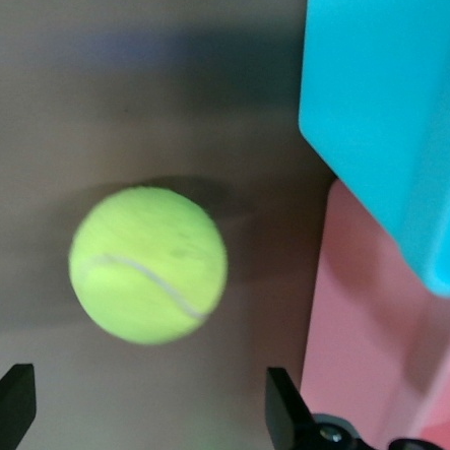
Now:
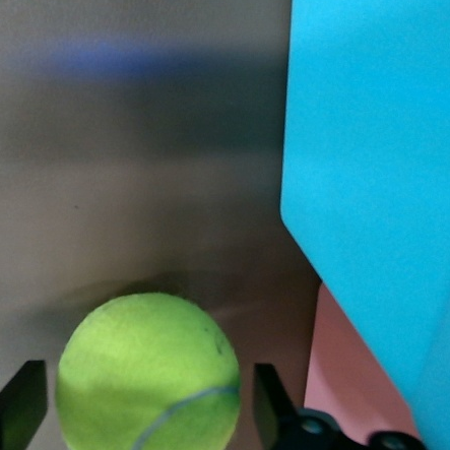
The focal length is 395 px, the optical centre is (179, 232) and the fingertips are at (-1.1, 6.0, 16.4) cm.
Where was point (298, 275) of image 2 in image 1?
[308, 178]
